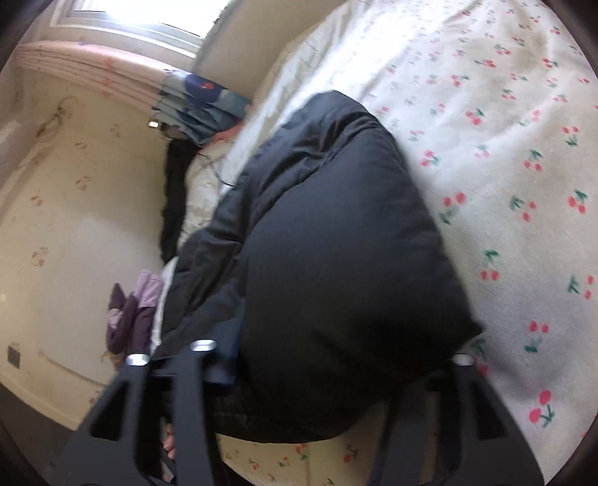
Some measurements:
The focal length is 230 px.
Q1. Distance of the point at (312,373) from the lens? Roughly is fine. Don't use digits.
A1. eighty-four millimetres

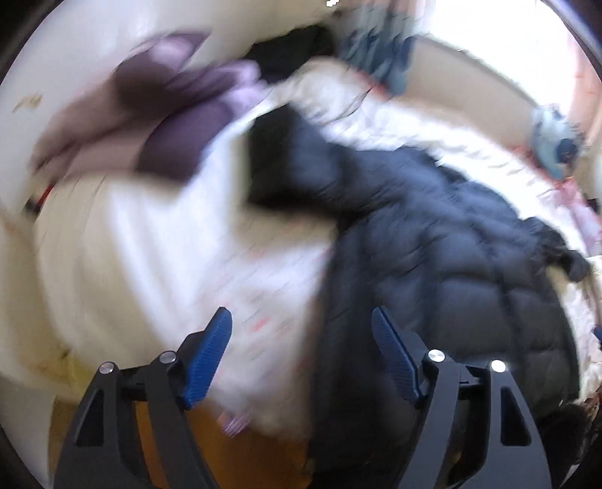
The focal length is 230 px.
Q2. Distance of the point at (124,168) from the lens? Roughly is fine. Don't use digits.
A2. one hundred ninety-seven millimetres

